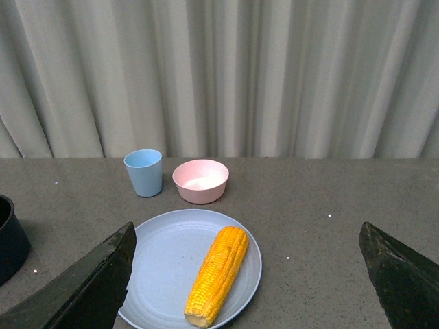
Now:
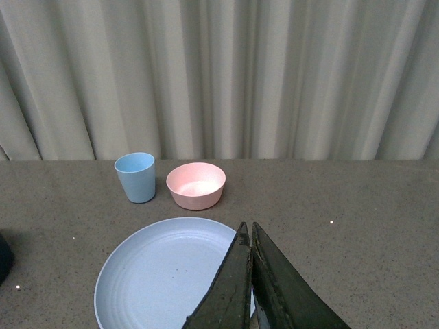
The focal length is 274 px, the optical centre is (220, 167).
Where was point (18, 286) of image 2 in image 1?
[35, 271]
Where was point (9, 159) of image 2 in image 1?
[23, 156]
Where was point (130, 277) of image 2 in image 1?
[139, 263]
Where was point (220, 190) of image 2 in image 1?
[223, 185]
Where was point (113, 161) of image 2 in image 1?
[121, 158]
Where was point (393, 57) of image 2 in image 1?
[389, 60]
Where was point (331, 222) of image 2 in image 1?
[329, 215]
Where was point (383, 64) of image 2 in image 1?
[380, 66]
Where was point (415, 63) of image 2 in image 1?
[410, 65]
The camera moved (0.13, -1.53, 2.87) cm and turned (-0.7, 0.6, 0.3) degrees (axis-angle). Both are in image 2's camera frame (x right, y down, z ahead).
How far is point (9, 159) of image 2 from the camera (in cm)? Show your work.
Match in image 1: (23, 156)
Lens distortion: small
Corrected for the turn = (23, 156) rotated by (0.7, -0.6, -0.3) degrees = (18, 154)
Shift in x = 18 - 9 = 9 px, too small to triangulate
Depth by eye: about 71.0 cm
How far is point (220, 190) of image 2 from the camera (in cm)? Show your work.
Match in image 1: (223, 185)
Lens distortion: small
Corrected for the turn = (223, 185) rotated by (0.7, -0.6, -0.3) degrees = (220, 182)
Shift in y = 182 - 190 = -8 px, too small to triangulate
Depth by eye: about 52.6 cm
